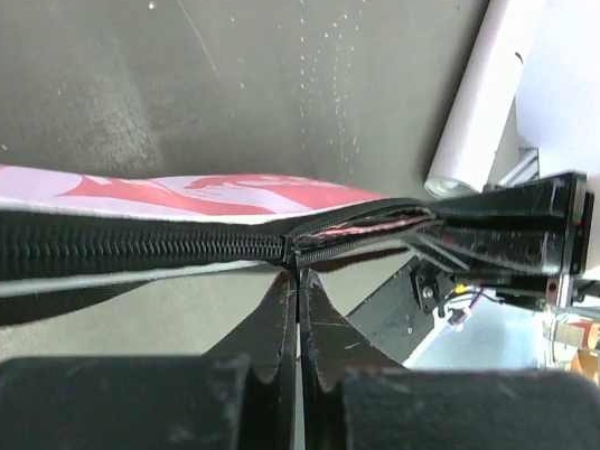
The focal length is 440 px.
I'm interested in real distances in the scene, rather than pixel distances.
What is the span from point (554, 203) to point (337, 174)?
0.210m

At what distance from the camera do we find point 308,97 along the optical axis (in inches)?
15.28

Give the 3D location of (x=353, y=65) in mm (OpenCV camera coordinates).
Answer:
(52, -155, 424)

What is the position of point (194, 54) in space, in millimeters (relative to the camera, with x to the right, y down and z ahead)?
(-75, -121, 309)

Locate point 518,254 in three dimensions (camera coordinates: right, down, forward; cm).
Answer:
(12.8, 1.7, 25.5)

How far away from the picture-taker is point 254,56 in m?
0.344

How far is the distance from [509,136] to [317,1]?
1.466 ft

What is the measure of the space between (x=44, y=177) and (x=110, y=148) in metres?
0.051

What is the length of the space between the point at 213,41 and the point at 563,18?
1.898 ft

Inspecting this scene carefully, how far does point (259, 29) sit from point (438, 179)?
0.270 m

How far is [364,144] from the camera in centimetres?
44.9

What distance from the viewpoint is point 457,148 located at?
50.3 centimetres

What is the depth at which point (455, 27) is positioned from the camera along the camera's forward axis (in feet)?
1.774

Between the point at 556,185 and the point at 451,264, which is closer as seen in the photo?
the point at 556,185

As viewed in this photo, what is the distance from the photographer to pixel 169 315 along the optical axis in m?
0.320

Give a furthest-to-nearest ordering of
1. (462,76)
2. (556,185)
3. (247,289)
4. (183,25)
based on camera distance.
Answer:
(462,76) → (247,289) → (183,25) → (556,185)

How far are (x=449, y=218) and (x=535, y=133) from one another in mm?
573

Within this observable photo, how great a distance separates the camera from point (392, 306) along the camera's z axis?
0.511 metres

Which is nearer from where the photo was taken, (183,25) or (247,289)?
(183,25)

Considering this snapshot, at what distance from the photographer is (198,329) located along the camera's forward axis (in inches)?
13.36

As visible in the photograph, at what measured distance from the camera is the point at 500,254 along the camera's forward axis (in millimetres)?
263

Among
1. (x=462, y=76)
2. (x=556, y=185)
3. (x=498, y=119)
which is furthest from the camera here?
(x=462, y=76)

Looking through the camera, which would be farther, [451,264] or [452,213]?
[451,264]
